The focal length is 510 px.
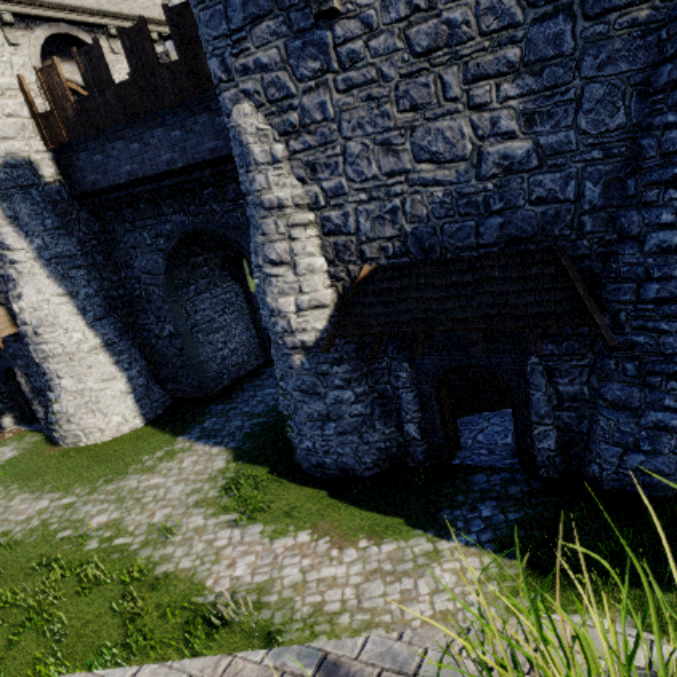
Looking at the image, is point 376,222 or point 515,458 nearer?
point 376,222

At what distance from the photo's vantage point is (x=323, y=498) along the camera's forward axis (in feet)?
42.2

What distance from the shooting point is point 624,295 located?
900cm

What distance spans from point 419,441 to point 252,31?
9.73m

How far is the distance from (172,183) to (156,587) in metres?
12.3

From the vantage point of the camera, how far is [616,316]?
30.4 ft

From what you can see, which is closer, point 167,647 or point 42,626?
point 167,647

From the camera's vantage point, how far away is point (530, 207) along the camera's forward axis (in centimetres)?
973

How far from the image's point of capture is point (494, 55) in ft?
30.2

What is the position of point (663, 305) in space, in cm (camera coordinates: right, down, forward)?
(569, -57, 851)

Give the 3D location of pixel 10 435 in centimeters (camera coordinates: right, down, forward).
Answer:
(-1376, 427, 2314)

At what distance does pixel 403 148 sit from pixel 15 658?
41.8 feet

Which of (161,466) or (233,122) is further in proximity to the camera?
(161,466)

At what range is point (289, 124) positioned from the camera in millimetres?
11705

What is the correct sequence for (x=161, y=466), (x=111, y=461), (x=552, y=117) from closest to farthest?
(x=552, y=117) → (x=161, y=466) → (x=111, y=461)

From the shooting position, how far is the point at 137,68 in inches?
647

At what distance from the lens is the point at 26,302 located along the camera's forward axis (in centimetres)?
1909

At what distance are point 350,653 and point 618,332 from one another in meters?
8.63

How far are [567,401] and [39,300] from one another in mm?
17422

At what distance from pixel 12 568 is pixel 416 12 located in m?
15.6

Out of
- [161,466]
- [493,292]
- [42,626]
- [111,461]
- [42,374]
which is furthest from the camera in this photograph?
[42,374]

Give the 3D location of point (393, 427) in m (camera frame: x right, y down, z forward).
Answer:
(1.51, 2.39, 13.31)

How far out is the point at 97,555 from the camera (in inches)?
512
